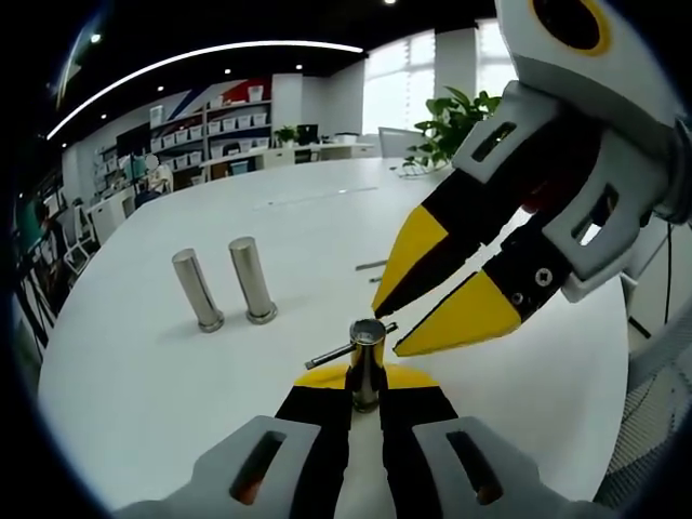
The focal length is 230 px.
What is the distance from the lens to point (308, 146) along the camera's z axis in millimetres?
2915

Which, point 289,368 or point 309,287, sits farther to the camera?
point 309,287

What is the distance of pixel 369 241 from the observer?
0.28 metres

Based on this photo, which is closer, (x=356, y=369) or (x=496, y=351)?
(x=356, y=369)

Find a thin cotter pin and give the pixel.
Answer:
[333,354]

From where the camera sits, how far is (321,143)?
10.978 ft

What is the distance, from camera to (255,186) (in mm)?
587

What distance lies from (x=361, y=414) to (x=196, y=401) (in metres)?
0.10

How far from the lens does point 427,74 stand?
7.572ft

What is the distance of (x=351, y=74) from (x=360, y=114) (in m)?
1.08

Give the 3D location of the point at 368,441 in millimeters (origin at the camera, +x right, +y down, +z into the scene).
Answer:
(4, 92, 93)

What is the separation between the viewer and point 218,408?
99 millimetres

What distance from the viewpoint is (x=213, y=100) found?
3053 mm

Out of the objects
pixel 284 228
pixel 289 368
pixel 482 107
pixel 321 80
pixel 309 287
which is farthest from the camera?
pixel 321 80

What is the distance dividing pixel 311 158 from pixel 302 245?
3.88 m

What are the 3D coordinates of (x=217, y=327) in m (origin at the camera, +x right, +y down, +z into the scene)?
(-0.113, 0.049, 0.152)

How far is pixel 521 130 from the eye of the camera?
6.2cm

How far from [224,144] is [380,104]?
3.18 metres

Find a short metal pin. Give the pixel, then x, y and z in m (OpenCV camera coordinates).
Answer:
[367,351], at (0.003, 0.033, 0.084)
